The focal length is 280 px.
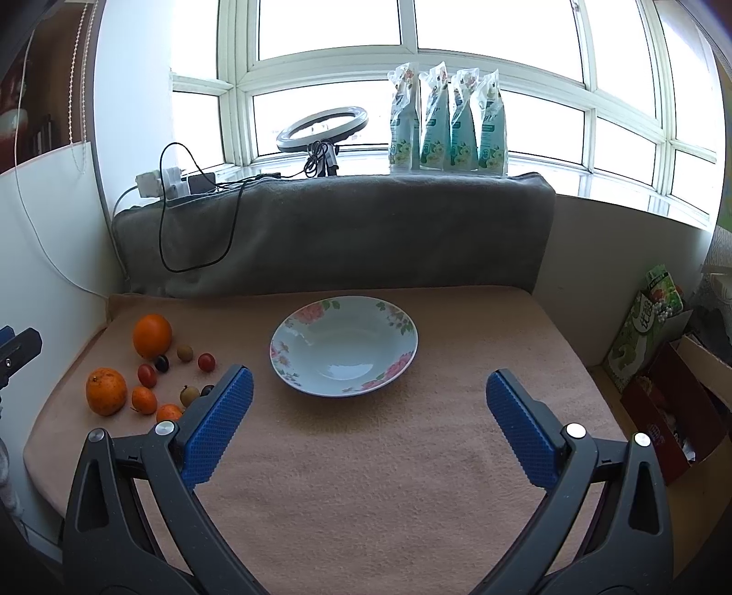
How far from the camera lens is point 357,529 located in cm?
16.6

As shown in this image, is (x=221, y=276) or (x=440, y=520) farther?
(x=221, y=276)

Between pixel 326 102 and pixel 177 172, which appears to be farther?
pixel 326 102

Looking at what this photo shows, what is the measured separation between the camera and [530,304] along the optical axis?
16.18 inches

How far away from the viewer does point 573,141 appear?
0.951 metres

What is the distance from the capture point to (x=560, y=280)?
45.0 centimetres

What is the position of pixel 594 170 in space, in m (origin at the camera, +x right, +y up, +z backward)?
(1.119, 0.590, -0.963)

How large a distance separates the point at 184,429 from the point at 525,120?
1420 millimetres

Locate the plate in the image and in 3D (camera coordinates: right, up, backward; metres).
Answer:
(279, 339), at (-0.113, -0.063, -0.345)

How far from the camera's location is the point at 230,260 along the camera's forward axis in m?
0.416

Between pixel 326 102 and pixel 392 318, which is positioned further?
pixel 326 102

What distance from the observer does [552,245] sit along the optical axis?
409 millimetres

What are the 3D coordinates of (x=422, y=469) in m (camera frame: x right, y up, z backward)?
(0.048, -0.161, -0.212)

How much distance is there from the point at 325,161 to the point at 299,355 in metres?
0.311

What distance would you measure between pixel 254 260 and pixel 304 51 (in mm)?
986

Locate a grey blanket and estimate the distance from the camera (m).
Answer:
(339, 229), 0.399 m

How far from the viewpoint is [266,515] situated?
0.173 m

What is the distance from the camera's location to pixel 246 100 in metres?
0.915

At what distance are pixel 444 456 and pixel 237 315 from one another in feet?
1.237

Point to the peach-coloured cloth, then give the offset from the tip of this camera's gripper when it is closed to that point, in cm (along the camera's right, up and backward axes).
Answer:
[366,481], offset (-0.2, -13.1, -7.7)
